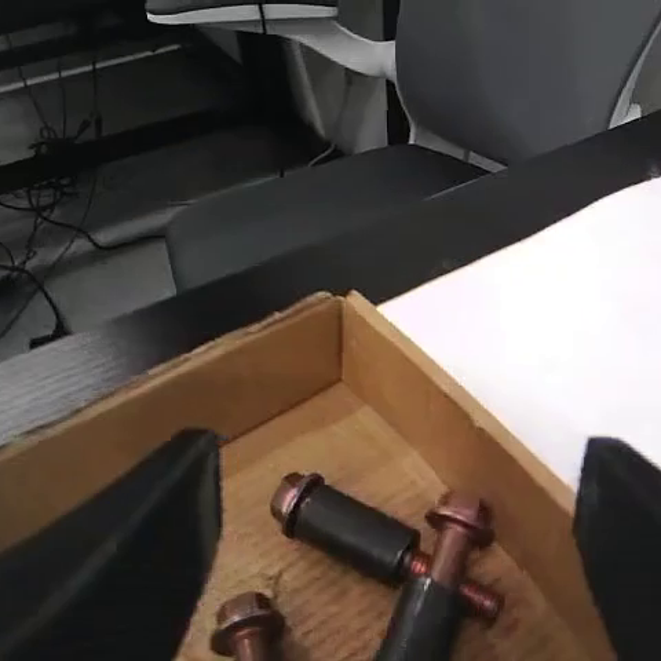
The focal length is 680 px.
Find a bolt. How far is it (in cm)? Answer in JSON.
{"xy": [248, 620], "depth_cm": 18.4}
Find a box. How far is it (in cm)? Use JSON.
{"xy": [318, 389], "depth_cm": 26.0}
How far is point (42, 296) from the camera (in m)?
1.454
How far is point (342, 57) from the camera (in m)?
1.010
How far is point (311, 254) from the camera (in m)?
0.341
